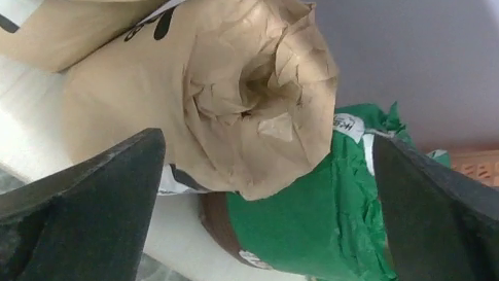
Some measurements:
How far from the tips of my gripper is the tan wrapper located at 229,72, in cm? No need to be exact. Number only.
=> 5
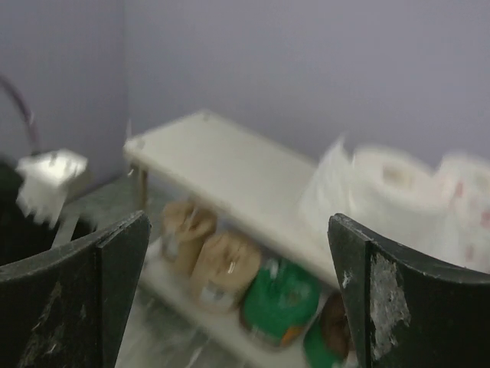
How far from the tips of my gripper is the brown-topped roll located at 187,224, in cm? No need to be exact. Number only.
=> 43
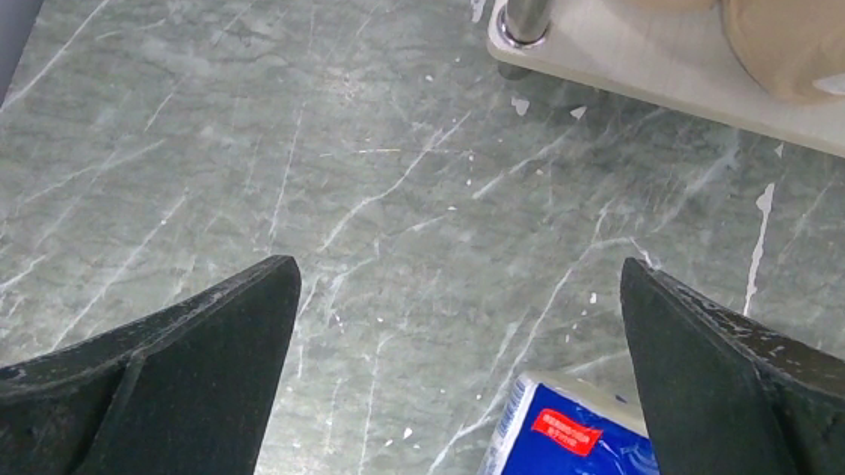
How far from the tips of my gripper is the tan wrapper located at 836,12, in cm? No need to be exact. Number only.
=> 21
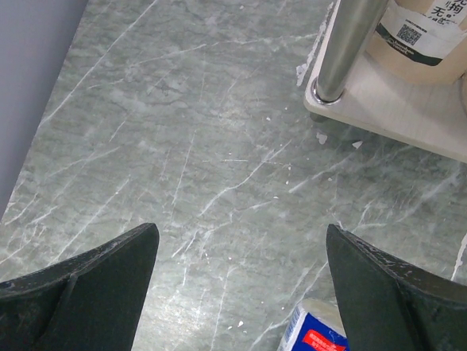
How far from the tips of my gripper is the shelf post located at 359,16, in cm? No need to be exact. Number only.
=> 13
